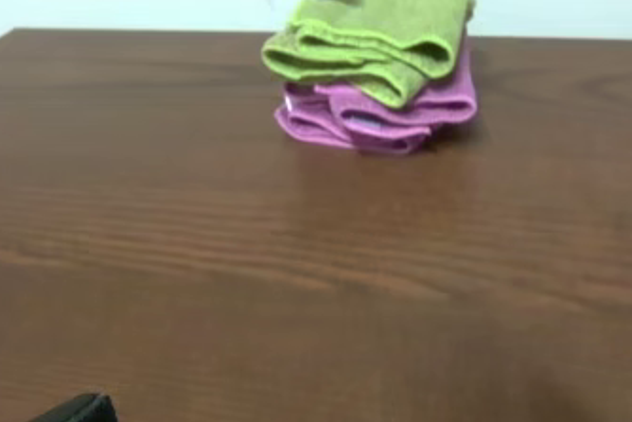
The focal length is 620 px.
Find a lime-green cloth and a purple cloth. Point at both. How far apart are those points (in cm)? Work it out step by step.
Lime-green cloth: at (373, 36), depth ≈ 39.2 cm
Purple cloth: at (330, 116), depth ≈ 42.8 cm
Difference across the image ≈ 5.5 cm
Depth difference = 42.8 - 39.2 = 3.6 cm
Straight-line distance = sqrt(difference across the image^2 + depth difference^2) = sqrt(5.5^2 + 3.6^2) = 6.6 cm
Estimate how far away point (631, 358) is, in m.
0.290
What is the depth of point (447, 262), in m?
0.349
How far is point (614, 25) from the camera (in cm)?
59.3
